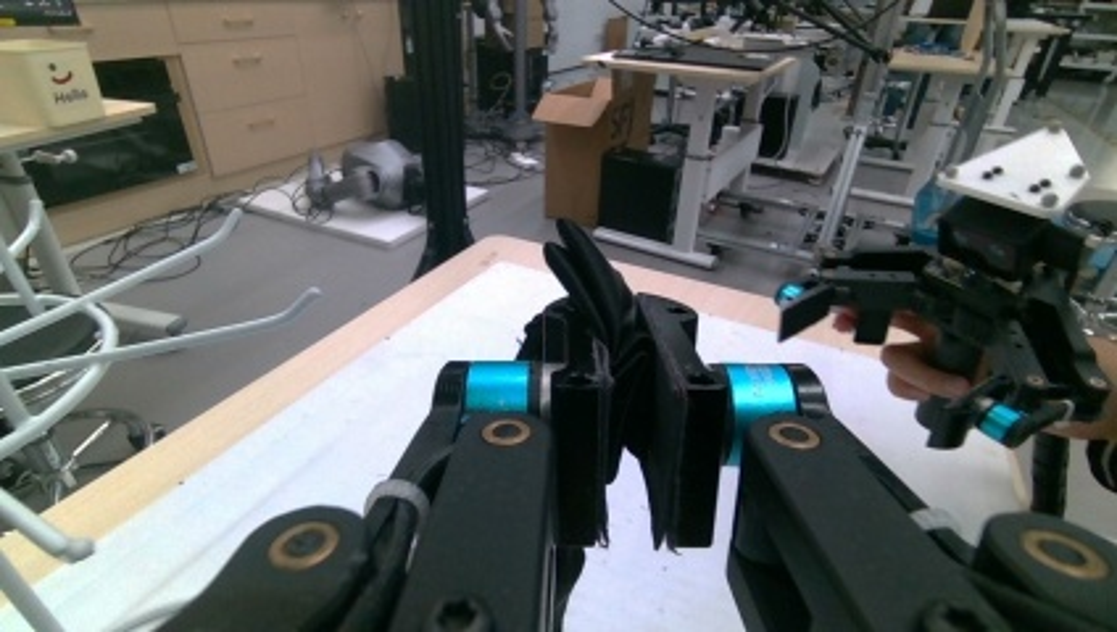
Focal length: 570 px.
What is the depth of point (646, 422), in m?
0.10
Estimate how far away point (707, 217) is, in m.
2.56
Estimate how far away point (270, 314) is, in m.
1.76
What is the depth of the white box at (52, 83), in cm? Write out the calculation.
Real size ≈ 15.8 cm
Endpoints: (52, 43), (52, 125)
Apparent size = 125 − 43 = 82 px
Distance from the camera = focal length × real size ÷ apparent size = 570 × 15.8 ÷ 82 = 109.8 cm
